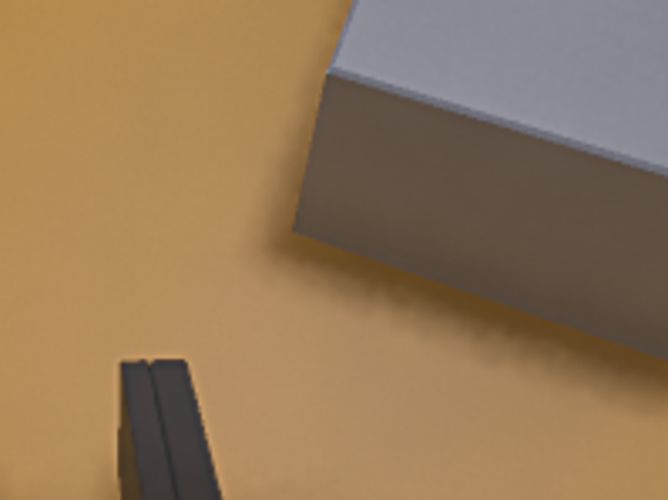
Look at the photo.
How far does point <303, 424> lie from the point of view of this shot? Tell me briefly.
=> 0.151 metres or so.
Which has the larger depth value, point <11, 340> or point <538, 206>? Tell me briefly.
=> Point <11, 340>, by depth.
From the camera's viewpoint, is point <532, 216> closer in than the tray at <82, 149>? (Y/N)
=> Y
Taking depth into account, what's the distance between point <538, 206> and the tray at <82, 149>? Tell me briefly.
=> Straight line: 0.068 metres.
